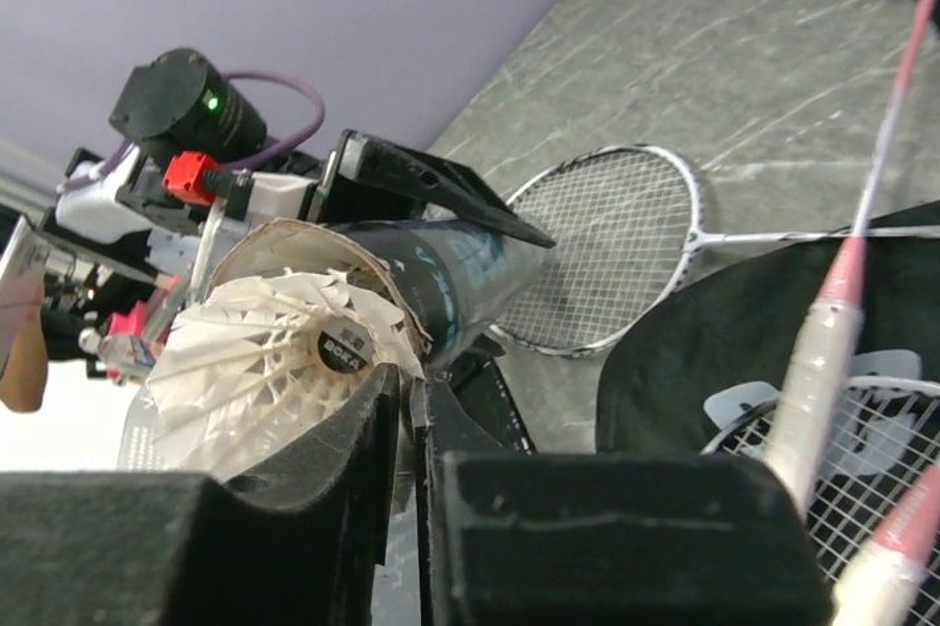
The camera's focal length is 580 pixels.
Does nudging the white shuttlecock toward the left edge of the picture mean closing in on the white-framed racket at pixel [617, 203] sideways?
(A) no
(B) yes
A
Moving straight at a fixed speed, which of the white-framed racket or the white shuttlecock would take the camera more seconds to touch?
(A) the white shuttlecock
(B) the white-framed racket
B
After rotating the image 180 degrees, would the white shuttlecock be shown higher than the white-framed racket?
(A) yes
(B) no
A
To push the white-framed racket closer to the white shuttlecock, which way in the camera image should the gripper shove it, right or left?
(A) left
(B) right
A
